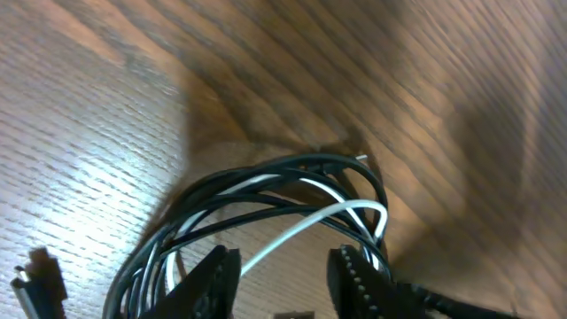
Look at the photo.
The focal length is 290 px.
Q1. Say how far the coil at (301, 164) is from the surface at (264, 167). No need to be exact. Answer in a sentence.
A1. The distance separating the coil at (301, 164) and the surface at (264, 167) is roughly 0.02 m.

Q2. How far off is the coil at (301, 164) from whoever took this picture? No need to be exact. Answer in a sentence.
A2. Seen from the camera, the coil at (301, 164) lies at a depth of 0.15 m.

Q3. Of the surface at (264, 167) and the surface at (165, 22), which is a longer way from the camera? Answer in a sentence.
A3. When the surface at (264, 167) and the surface at (165, 22) are compared by camera distance, the farther is the surface at (264, 167).

Q4. Which has the larger distance to the camera, the surface at (387, 156) or the surface at (95, 214)? Answer in a sentence.
A4. Of the surface at (387, 156) and the surface at (95, 214), the one with the larger depth is the surface at (387, 156).

Q5. The surface at (311, 48) — depth? No need to be exact. Answer in a sentence.
A5. The image puts the surface at (311, 48) at a depth of 0.14 m.

Q6. how far apart the surface at (311, 48) and the surface at (208, 203)
No need to be exact. Answer in a sentence.
A6. In the real scene, the surface at (311, 48) and the surface at (208, 203) are separated by 0.09 m, point to point.

